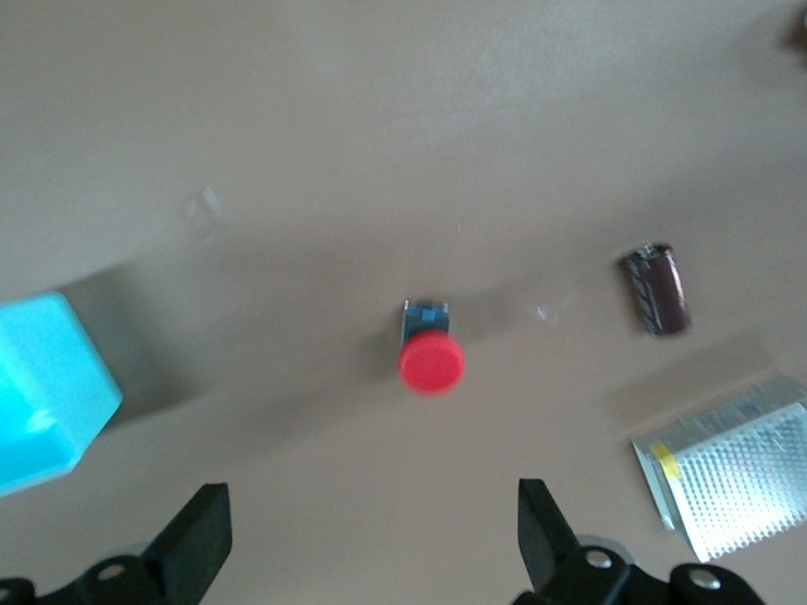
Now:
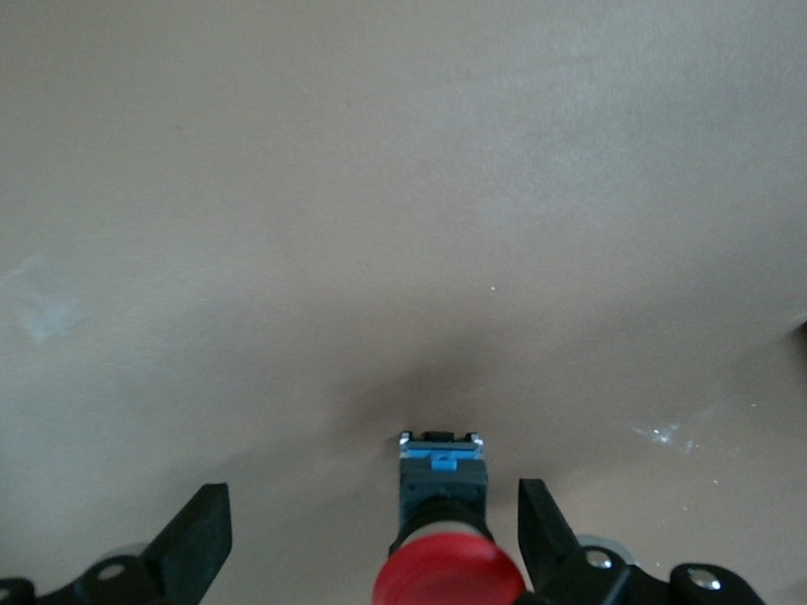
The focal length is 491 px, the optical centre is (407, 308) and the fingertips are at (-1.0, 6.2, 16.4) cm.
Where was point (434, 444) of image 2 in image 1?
[423, 305]
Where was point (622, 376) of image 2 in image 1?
[524, 278]
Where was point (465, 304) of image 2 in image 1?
[443, 232]
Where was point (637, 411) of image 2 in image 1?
[531, 297]
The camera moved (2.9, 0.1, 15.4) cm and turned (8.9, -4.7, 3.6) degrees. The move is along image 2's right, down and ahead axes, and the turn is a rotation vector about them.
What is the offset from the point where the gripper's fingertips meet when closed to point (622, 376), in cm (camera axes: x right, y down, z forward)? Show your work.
Same point in image 1: (524, 278)
Lens distortion: small
Without the rotation = (524, 278) rotated by (-8.9, 4.7, -3.6) degrees = (568, 346)
Parallax in x = 568 − 622 = -54 px
Pixels from centre = 568 − 407 = 161 px
Depth = (focal length × move right − pixels from centre × move ahead) ÷ parallax = (491 × 2.9 − 161 × 15.4) ÷ (-54) = (1423.9 − 2479.4) ÷ (-54) = -1055.5 ÷ (-54) = 19.5 cm
Right of the camera = (x − centre x) × depth ÷ focal length = (622 − 407) × 19.5 ÷ 491 = 8.5 cm
Down from the camera = (y − centre y) × depth ÷ focal length = (376 − 308) × 19.5 ÷ 491 = 2.7 cm
From the fingertips = (right, down, depth) − fingertips = (8.5, 2.7, 19.5) − (-1.0, 6.2, 16.4) = (9.5, -3.5, 3.1) cm
If I closed now, would that point be between the fingertips? no
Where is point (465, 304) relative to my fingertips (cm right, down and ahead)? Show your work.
Same point in image 1: (443, 232)
Lens distortion: small
Without the rotation = (443, 232) rotated by (-8.9, 4.7, -3.6) degrees = (481, 305)
Parallax in x = 481 − 465 = 16 px
Pixels from centre = 481 − 407 = 74 px
Depth = (focal length × move right − pixels from centre × move ahead) ÷ parallax = (491 × 2.9 − 74 × 15.4) ÷ 16 = (1423.9 − 1139.6) ÷ 16 = 284.3 ÷ 16 = 17.8 cm
Right of the camera = (x − centre x) × depth ÷ focal length = (465 − 407) × 17.8 ÷ 491 = 2.1 cm
Down from the camera = (y − centre y) × depth ÷ focal length = (304 − 308) × 17.8 ÷ 491 = -0.1 cm
From the fingertips = (right, down, depth) − fingertips = (2.1, -0.1, 17.8) − (-1.0, 6.2, 16.4) = (3.1, -6.3, 1.4) cm
If I closed now, would that point be between the fingertips? no
